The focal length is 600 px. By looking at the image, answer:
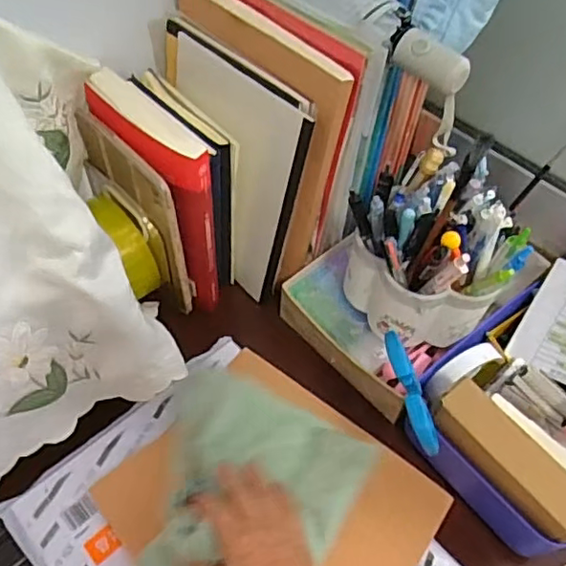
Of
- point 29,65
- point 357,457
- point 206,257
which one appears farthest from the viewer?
point 206,257

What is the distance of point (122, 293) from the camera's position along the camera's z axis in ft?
1.752

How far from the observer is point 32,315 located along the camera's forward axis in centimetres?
51.3

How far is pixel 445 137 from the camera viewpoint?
0.583 m

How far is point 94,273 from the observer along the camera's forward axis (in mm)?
514

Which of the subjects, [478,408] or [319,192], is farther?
[319,192]

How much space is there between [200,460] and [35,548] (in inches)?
6.14

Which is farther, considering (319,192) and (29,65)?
(319,192)

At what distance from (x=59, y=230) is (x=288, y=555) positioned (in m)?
0.311

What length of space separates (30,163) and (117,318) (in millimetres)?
145

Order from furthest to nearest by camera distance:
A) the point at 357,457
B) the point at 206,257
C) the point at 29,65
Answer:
the point at 206,257 > the point at 357,457 > the point at 29,65

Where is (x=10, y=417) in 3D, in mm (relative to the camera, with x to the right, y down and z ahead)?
(-243, 120, 538)

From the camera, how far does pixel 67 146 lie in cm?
57.0

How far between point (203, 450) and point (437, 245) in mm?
277

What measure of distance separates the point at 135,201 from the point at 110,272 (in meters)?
0.091

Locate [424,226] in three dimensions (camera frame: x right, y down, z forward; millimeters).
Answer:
(123, -50, 527)

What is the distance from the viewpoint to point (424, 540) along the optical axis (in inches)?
21.20

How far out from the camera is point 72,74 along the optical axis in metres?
0.555

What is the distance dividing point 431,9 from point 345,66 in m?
0.102

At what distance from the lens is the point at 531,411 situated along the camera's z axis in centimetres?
53.1

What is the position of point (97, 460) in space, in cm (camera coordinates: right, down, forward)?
(-17.7, 16.8, 57.4)

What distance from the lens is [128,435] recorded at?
587 millimetres
